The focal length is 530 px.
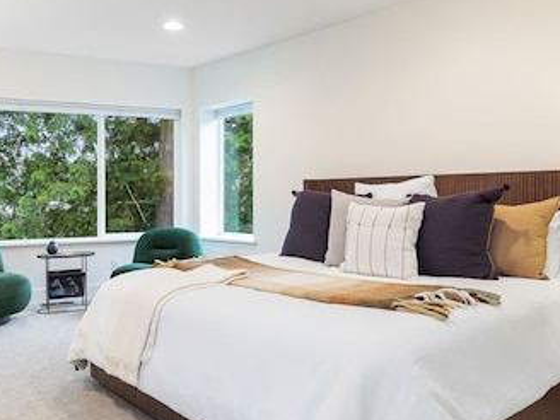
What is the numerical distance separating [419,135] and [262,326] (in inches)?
96.4

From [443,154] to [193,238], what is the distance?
2377mm

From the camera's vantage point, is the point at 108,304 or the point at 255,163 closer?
the point at 108,304

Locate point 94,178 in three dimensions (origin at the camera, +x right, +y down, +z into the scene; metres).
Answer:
(-2.04, -0.35, 5.65)

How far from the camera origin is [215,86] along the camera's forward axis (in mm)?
5663

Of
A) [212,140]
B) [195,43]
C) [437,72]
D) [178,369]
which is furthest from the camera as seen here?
[212,140]

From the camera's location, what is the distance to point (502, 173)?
11.1 ft

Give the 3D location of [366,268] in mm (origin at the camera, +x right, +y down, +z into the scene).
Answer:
(463, 321, 2999)

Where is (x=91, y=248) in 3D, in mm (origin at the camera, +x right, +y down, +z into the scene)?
(-2024, 408, 5536)

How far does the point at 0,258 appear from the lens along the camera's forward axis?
453cm

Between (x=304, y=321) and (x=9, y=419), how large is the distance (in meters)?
1.63

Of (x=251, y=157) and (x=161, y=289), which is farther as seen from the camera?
(x=251, y=157)

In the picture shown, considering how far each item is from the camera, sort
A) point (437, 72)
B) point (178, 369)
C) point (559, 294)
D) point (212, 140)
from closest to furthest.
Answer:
point (178, 369) < point (559, 294) < point (437, 72) < point (212, 140)

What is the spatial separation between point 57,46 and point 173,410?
3911mm

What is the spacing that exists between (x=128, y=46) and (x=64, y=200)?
1755 mm

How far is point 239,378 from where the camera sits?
1.91m

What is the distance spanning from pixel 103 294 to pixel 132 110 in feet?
11.1

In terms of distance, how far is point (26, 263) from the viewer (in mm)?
5145

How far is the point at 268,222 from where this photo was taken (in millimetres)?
5072

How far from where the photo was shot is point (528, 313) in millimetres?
2298

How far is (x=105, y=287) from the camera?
111 inches

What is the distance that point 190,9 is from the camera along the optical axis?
3.93 m

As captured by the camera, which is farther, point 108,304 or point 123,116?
point 123,116
